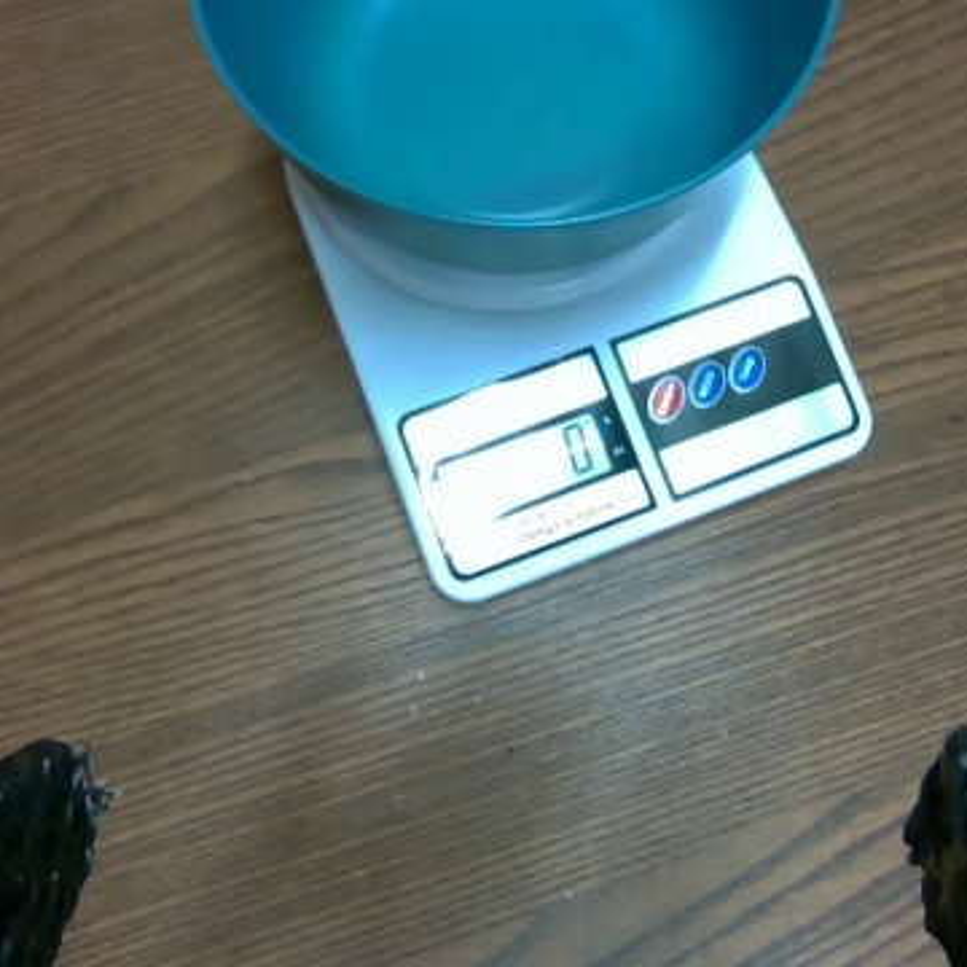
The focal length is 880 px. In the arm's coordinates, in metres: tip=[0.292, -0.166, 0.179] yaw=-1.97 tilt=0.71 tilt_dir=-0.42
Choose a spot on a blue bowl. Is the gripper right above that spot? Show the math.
Blue bowl: at (514, 108)
Spot straight below the gripper: (499, 742)
Offset right in the picture ≈ 0.000 m
Offset up in the picture ≈ 0.198 m
Picture right, in the arm's axes = (cos(yaw), sin(yaw)) = (cos(-1.97), sin(-1.97)) = (-0.389, -0.921)
Picture up, in the arm's axes = (-sin(yaw), cos(yaw)) = (0.921, -0.389)
Move = offset right * picture right + offset up * picture up = 0.000 * (-0.389, -0.921) + 0.198 * (0.921, -0.389) = (0.182, -0.077) m
Target = tip + move = (0.292, -0.166) + (0.182, -0.077) = (0.474, -0.243) m
Distance to move = sqrt(0.182^2 + (-0.077)^2) = 0.198 m
Lined up (within 0.02 m)? 0.198 >= 0.02, so no
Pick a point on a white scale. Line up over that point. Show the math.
White scale: at (581, 431)
Spot straight below the gripper: (499, 742)
Offset right in the picture ≈ 0.024 m
Offset up in the picture ≈ 0.095 m
Picture right, in the arm's axes = (cos(yaw), sin(yaw)) = (cos(-1.97), sin(-1.97)) = (-0.389, -0.921)
Picture up, in the arm's axes = (-sin(yaw), cos(yaw)) = (0.921, -0.389)
Move = offset right * picture right + offset up * picture up = 0.024 * (-0.389, -0.921) + 0.095 * (0.921, -0.389) = (0.078, -0.059) m
Target = tip + move = (0.292, -0.166) + (0.078, -0.059) = (0.370, -0.225) m
Distance to move = sqrt(0.078^2 + (-0.059)^2) = 0.098 m
Lined up before the move (within 0.02 m)? 0.098 >= 0.02, so no
